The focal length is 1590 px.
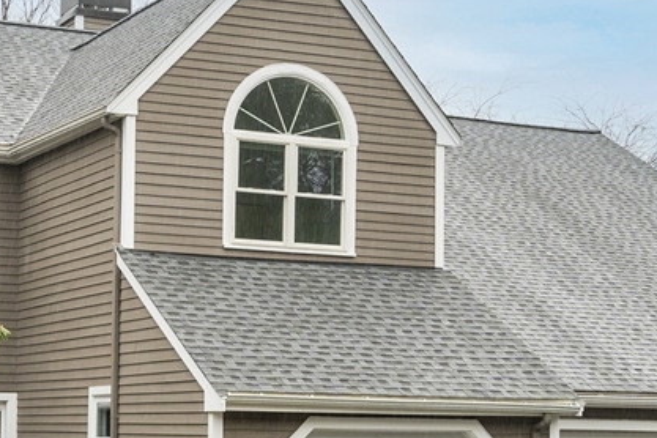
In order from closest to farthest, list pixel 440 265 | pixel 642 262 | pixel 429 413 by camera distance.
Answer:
pixel 429 413
pixel 440 265
pixel 642 262

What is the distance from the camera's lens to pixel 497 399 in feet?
57.3

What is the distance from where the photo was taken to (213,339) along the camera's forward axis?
17039mm

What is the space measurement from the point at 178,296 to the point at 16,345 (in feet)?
16.2

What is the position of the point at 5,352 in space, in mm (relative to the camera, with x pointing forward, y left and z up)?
(21907, 4457, -1837)

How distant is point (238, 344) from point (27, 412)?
5.54 m

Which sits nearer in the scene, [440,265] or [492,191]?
[440,265]

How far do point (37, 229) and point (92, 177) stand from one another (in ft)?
6.92

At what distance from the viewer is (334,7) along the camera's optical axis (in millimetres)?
19712

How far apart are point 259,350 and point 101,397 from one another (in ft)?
9.84

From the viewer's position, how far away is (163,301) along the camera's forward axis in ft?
57.7

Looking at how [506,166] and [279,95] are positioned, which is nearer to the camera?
[279,95]

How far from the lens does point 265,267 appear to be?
19.0 meters

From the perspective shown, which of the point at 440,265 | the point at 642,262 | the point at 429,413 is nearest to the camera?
the point at 429,413

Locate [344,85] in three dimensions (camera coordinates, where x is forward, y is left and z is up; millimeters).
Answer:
(19692, -194, 1634)

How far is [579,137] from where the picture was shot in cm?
2863

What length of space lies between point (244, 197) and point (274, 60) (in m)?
1.70

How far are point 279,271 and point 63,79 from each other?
6190 millimetres

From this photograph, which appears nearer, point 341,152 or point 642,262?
point 341,152

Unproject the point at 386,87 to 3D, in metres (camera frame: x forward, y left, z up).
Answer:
(19.99, -0.73, 1.64)

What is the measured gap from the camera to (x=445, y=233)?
2236 cm

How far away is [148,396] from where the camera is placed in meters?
17.8

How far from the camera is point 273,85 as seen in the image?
19397mm
